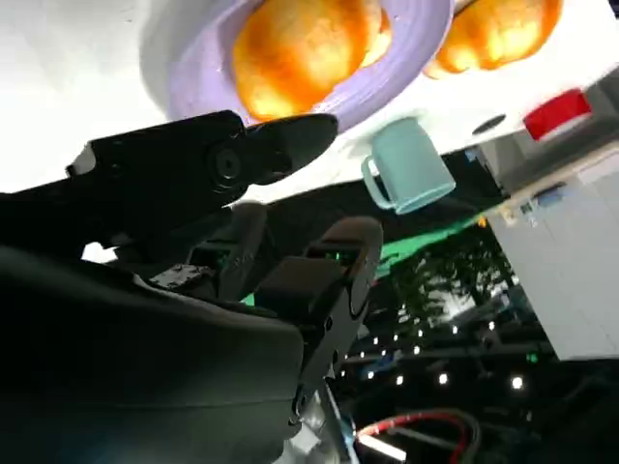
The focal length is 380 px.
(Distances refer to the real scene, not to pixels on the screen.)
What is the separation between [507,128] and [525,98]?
137 millimetres

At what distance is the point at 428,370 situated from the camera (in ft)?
13.755

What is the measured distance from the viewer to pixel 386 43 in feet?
0.760

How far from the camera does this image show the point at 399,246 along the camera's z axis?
1.061 meters

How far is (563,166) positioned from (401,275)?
2.533m

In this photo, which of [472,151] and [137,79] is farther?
[472,151]

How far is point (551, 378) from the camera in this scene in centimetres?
359.7

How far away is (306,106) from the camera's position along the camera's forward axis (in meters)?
0.229

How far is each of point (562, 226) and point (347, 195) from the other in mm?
1923

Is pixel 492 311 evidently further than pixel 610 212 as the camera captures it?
Yes

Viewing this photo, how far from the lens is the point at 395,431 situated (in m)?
4.354

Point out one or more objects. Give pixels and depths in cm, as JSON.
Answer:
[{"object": "plate", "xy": [401, 72], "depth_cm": 30.5}]

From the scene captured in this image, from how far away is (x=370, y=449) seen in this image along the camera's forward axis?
14.808 ft

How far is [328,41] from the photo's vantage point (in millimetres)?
193

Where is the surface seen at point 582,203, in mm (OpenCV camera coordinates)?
(1529, -183, 2102)

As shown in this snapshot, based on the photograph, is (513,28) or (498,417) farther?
(498,417)

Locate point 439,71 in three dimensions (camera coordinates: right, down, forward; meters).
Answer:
(0.107, -0.136, 0.310)

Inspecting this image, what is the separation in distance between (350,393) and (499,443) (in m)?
1.720
